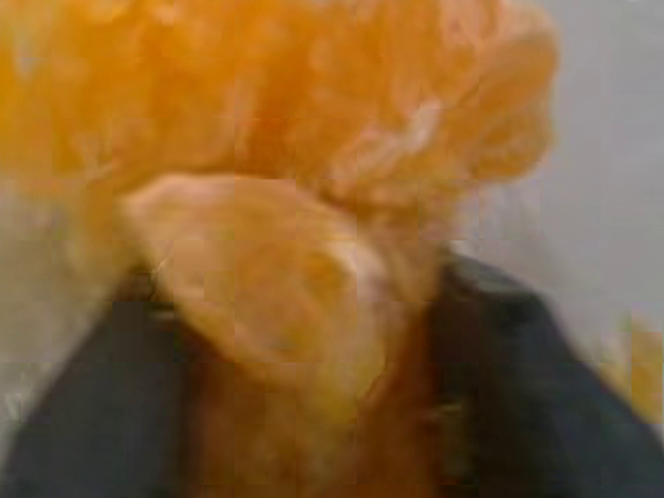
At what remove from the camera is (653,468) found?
0.226 ft

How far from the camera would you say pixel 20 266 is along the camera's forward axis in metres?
0.093

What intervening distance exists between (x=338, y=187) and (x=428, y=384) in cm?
2.4

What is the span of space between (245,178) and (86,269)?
0.94 inches

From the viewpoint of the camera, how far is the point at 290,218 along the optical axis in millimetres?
79

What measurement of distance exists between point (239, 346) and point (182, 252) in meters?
0.011

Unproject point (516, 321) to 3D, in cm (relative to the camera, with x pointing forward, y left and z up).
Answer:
(7.7, -1.8, -0.7)

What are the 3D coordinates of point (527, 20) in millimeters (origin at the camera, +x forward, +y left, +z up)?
(89, -22, 26)

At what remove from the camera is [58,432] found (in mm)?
63

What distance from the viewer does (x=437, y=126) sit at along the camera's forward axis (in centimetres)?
8.4

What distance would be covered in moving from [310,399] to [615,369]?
63 mm

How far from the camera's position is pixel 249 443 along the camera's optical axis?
7.9cm

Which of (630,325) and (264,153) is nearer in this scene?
(264,153)

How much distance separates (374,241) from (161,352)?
0.026 meters

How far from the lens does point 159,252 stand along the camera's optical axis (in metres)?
0.076

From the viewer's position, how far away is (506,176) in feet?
0.307

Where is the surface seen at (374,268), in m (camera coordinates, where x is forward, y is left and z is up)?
(0.080, -0.004, -0.002)

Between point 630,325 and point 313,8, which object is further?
point 630,325

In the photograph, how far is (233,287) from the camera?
7.6 centimetres

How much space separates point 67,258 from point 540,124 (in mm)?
60
